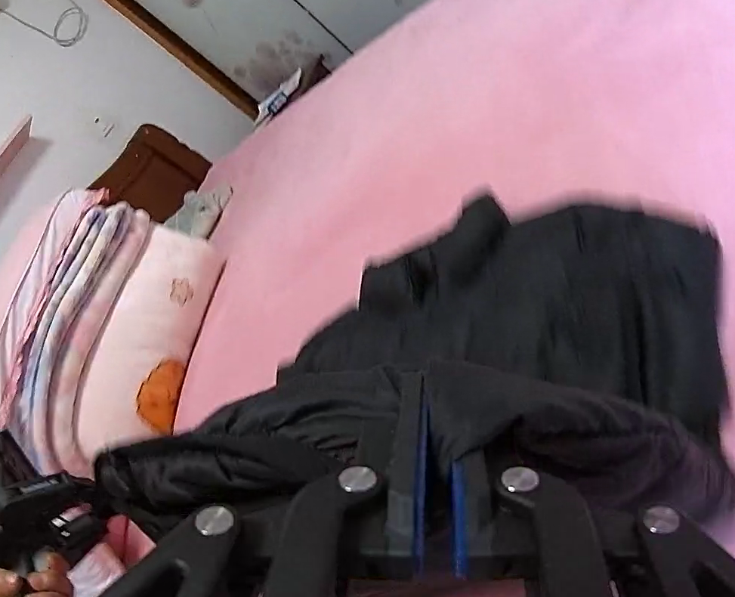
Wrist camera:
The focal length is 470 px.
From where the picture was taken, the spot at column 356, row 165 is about 0.895 m away.
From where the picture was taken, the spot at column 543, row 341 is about 0.345 m away.
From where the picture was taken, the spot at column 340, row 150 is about 0.999 m away.
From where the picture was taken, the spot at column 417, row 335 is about 0.479 m away.
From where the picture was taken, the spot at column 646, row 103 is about 0.422 m away.
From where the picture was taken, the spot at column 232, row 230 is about 1.312 m away.
